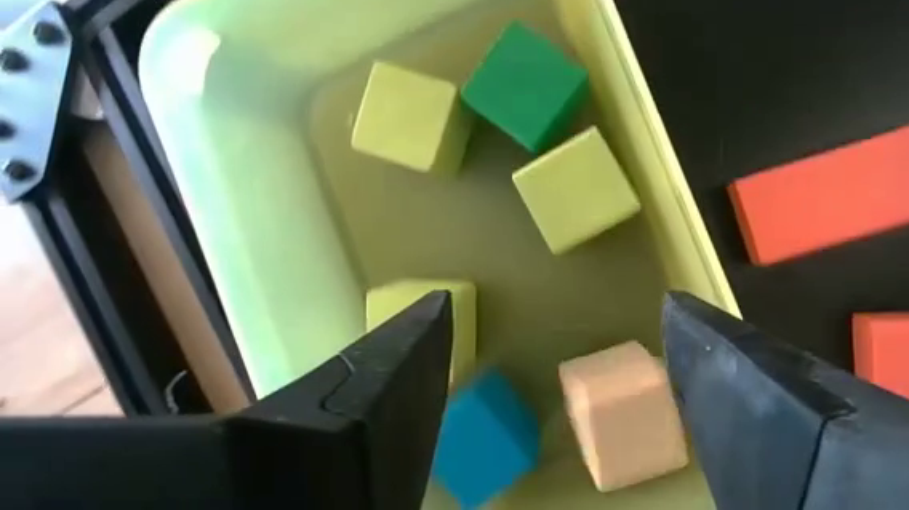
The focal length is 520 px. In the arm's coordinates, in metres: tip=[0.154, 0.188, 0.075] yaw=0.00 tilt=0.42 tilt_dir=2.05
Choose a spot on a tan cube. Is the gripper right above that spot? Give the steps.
Tan cube: pixel (616, 416)
Spot straight below the gripper: (588, 284)
Offset right in the image ≈ 0.010 m
Offset up in the image ≈ -0.033 m
Image right, in the arm's axes = (cos(yaw), sin(yaw)) = (cos(0.00), sin(0.00)) = (1.000, 0.000)
Image up, in the arm's axes = (-sin(yaw), cos(yaw)) = (0.000, 1.000)
Move = offset right · image right + offset up · image up = 0.010 · (1.000, 0.000) + (-0.033) · (0.000, 1.000) = (0.010, -0.033) m
New position = tip + move = (0.154, 0.188) + (0.010, -0.033) = (0.164, 0.155) m
Length of the move = √(0.010² + (-0.033)²) = 0.034 m
Lined up (within 0.02 m)? 0.034 ≥ 0.02, so no
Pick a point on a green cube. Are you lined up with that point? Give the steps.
Green cube: pixel (527, 82)
Spot straight below the gripper: (588, 284)
Offset right in the image ≈ -0.015 m
Offset up in the image ≈ 0.064 m
Image right, in the arm's axes = (cos(yaw), sin(yaw)) = (cos(0.00), sin(0.00)) = (1.000, 0.000)
Image up, in the arm's axes = (-sin(yaw), cos(yaw)) = (0.000, 1.000)
Move = offset right · image right + offset up · image up = -0.015 · (1.000, 0.000) + 0.064 · (0.000, 1.000) = (-0.015, 0.064) m
New position = tip + move = (0.154, 0.188) + (-0.015, 0.064) = (0.139, 0.252) m
Length of the move = √((-0.015)² + 0.064²) = 0.066 m
Lined up (within 0.02 m)? 0.066 ≥ 0.02, so no
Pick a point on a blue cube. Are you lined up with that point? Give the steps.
Blue cube: pixel (484, 434)
Spot straight below the gripper: (588, 284)
Offset right in the image ≈ -0.030 m
Offset up in the image ≈ -0.043 m
Image right, in the arm's axes = (cos(yaw), sin(yaw)) = (cos(0.00), sin(0.00)) = (1.000, 0.000)
Image up, in the arm's axes = (-sin(yaw), cos(yaw)) = (0.000, 1.000)
Move = offset right · image right + offset up · image up = -0.030 · (1.000, 0.000) + (-0.043) · (0.000, 1.000) = (-0.030, -0.043) m
New position = tip + move = (0.154, 0.188) + (-0.030, -0.043) = (0.124, 0.145) m
Length of the move = √((-0.030)² + (-0.043)²) = 0.052 m
Lined up (within 0.02 m)? 0.052 ≥ 0.02, so no
